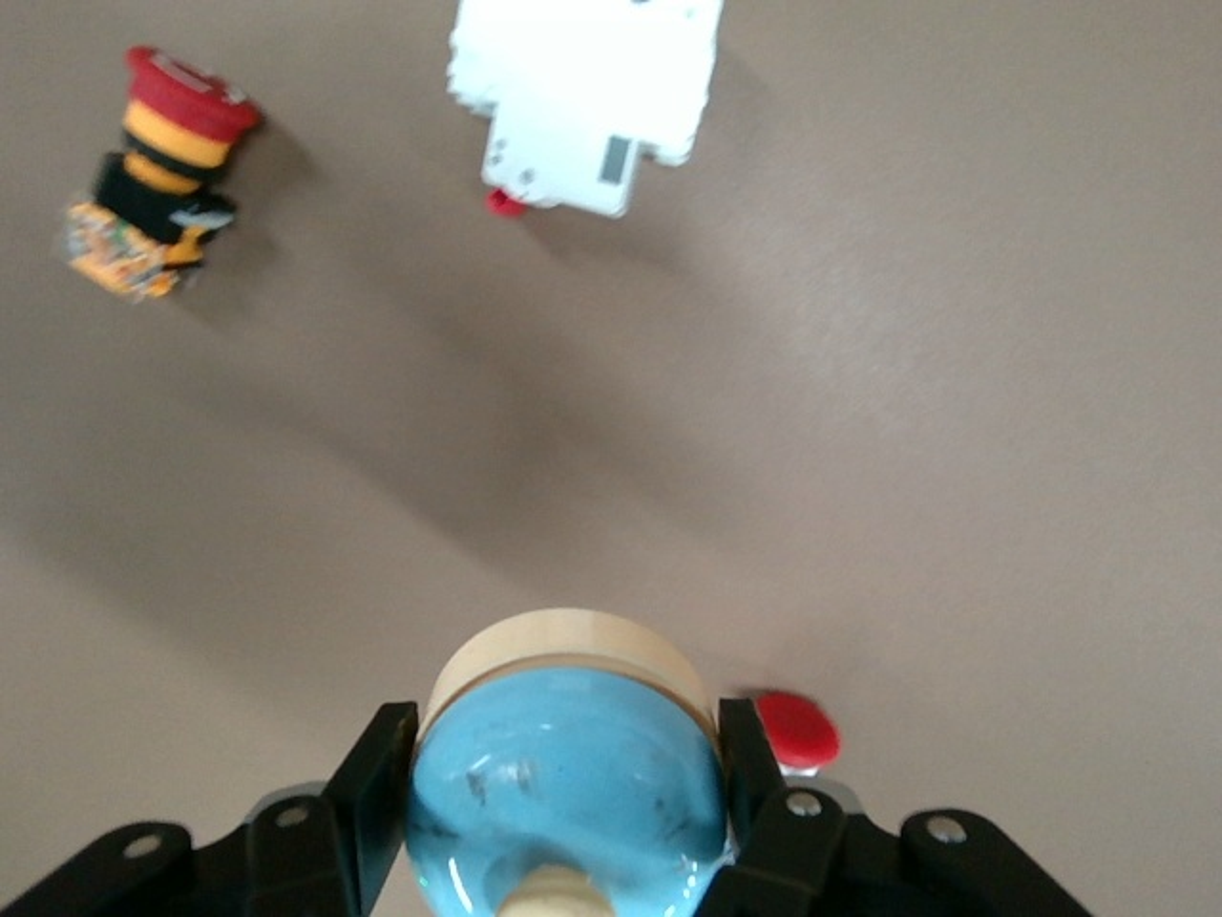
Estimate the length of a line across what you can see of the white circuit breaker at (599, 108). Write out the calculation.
Actual size ≈ 7.4 cm
Opposite edges: (470, 108), (705, 108)
Size in pixels = 705 - 470 = 235 px
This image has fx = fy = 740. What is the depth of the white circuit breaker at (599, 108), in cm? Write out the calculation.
Depth = focal length * actual size / size in pixels = 740 * 7.4 / 235 = 23.3 cm
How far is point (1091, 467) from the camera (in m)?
0.28
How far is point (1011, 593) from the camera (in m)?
0.29
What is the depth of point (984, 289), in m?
0.26
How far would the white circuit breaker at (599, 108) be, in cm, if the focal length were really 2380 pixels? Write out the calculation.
Depth = focal length * actual size / size in pixels = 2380 * 7.4 / 235 = 74.9 cm
